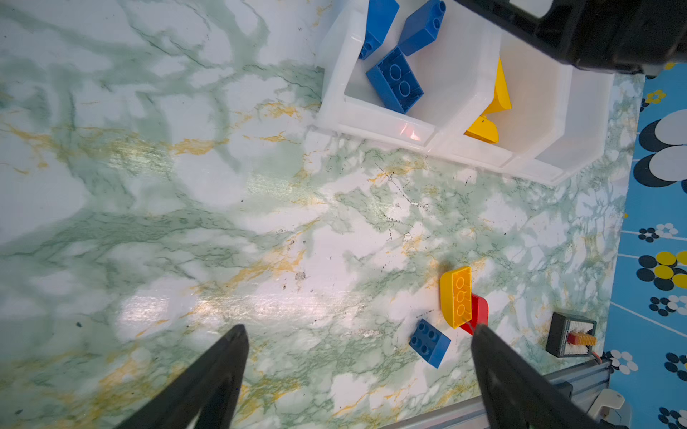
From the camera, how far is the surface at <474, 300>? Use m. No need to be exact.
About 0.29 m

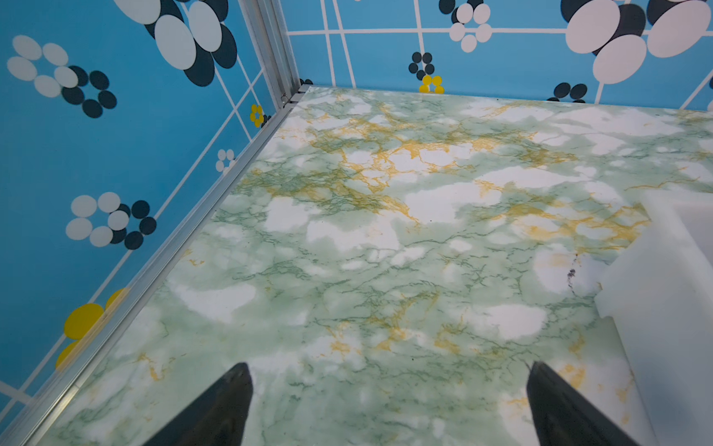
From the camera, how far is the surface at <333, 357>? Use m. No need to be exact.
About 0.19 m

